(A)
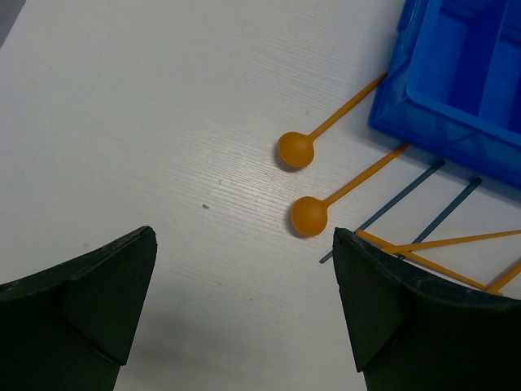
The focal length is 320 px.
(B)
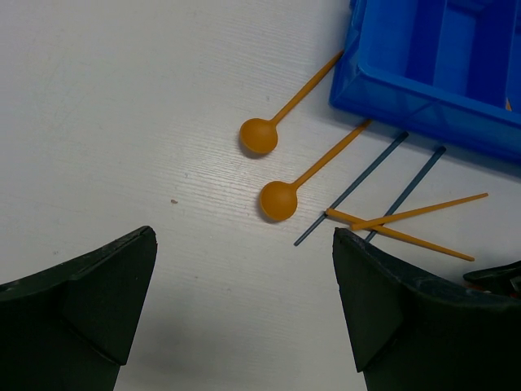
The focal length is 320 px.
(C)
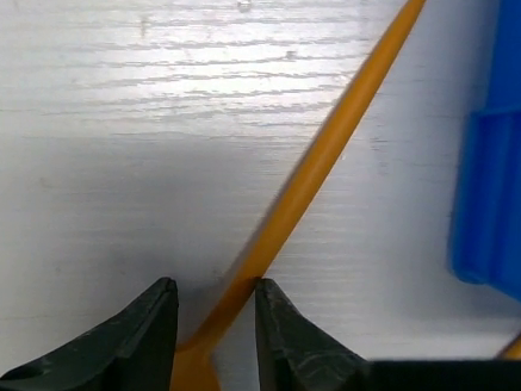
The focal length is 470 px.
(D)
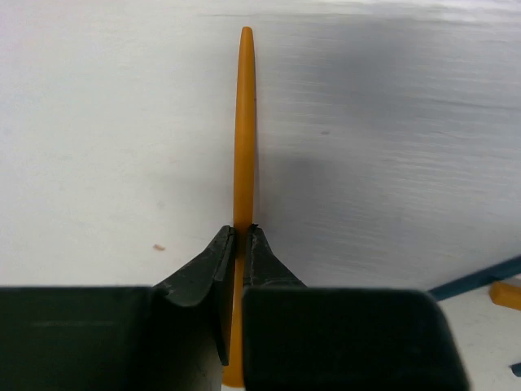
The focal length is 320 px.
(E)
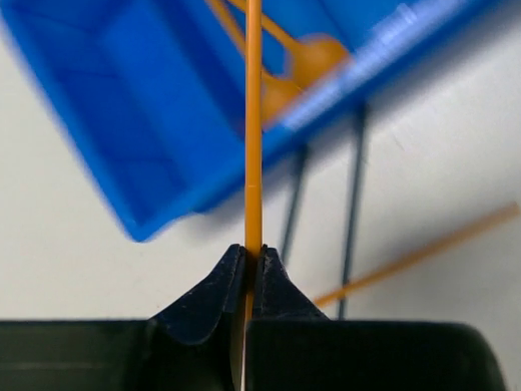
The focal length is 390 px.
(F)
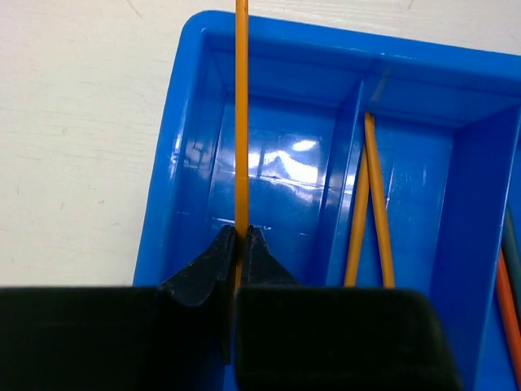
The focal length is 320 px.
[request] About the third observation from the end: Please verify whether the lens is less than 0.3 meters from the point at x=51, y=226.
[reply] yep
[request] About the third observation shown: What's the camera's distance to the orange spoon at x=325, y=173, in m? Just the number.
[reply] 0.147
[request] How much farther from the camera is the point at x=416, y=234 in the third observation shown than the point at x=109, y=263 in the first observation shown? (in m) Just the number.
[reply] 0.053
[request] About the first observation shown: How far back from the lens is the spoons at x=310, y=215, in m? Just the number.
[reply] 0.322
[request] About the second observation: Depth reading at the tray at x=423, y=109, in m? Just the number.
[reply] 0.320
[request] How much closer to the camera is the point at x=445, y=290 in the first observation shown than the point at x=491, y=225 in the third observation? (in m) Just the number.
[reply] 0.063
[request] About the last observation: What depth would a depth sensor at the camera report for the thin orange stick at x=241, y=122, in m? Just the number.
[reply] 0.142
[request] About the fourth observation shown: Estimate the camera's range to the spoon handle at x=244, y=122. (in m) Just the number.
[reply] 0.129
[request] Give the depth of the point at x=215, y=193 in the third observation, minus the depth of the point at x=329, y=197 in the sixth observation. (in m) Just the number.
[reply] -0.060
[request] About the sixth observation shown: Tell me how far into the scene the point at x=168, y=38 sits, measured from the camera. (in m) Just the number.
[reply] 0.231
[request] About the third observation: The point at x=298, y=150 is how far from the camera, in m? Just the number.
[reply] 0.147
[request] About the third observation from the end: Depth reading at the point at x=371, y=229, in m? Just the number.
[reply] 0.136
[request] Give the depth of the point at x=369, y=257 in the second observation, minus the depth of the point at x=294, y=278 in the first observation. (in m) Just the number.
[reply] -0.228
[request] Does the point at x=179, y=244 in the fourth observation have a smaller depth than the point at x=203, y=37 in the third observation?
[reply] nope
